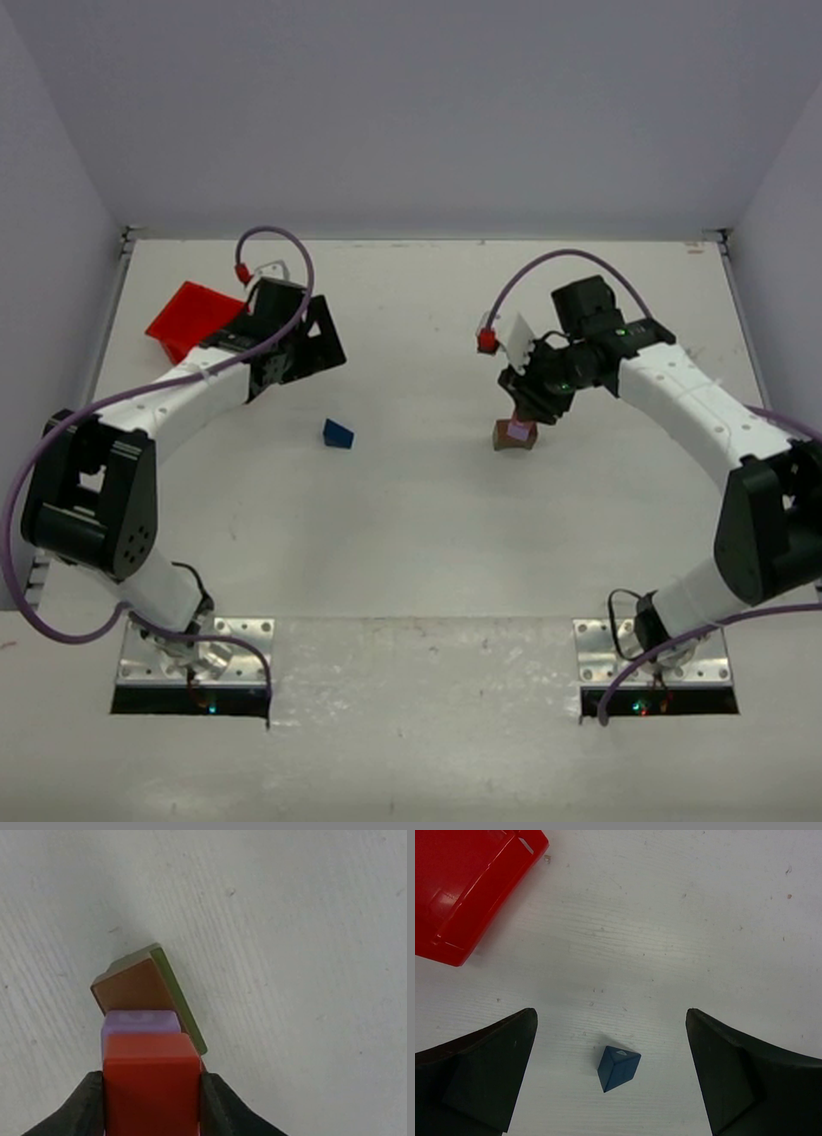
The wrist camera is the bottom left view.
Work out how far left or right the brown block near (x=131, y=983) is from the claw. [mm] Return JSON. Positive means right.

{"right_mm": -11}

Quick check: fingertips to the brown block near (x=131, y=983), along the approach axis, how far in mm? Return JSON.

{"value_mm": 57}

What advance is still needed to bring the fingertips level with the lilac block near (x=139, y=1025) in mm? Return JSON.

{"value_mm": 27}

Give the lateral move that would center the gripper on the lilac block near (x=139, y=1025). [mm] Return JSON. Count right as positive.

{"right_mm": -7}

how far from the orange-red block near (x=151, y=1104) are the gripper tips right now
[mm] Return JSON.

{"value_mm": 12}

